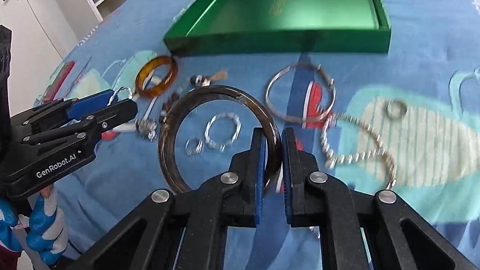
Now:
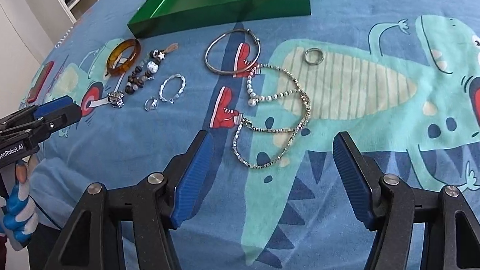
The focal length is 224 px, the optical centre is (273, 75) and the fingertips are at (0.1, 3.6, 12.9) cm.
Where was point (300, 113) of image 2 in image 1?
[383, 179]
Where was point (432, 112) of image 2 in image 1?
out of view
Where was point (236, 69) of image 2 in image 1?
[306, 116]
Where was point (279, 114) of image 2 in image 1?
[361, 179]
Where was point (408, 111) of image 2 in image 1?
out of view
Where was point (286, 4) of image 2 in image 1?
[361, 39]
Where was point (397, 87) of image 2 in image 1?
[476, 150]
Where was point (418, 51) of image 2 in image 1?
out of view
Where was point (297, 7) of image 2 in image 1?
[374, 44]
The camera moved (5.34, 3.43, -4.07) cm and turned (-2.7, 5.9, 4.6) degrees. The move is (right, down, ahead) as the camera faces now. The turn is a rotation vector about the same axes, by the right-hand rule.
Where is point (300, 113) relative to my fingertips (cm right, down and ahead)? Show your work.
Match in image 1: (383, 179)
Lens distortion: too large to triangulate
Depth ≈ 20.0 cm
Right of the camera = (x − centre x) × depth ÷ focal length = (300 − 273) × 20.0 ÷ 224 = 2.4 cm
Down from the camera = (y − centre y) × depth ÷ focal length = (113 − 75) × 20.0 ÷ 224 = 3.4 cm
From the fingertips = (right, down, depth) − fingertips = (2.4, 3.4, 20.0) − (0.1, 3.6, 12.9) = (2.3, -0.2, 7.1) cm
Between the fingers? no
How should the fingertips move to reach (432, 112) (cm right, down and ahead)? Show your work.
Match in image 1: out of view, so can't triangulate
Depth ≈ 16.6 cm
Right of the camera ≈ 14.7 cm
Down from the camera ≈ 3.4 cm
From the fingertips = (right, down, depth) − fingertips = (14.7, 3.4, 16.6) − (0.1, 3.6, 12.9) = (14.6, -0.2, 3.7) cm
Between the fingers? no
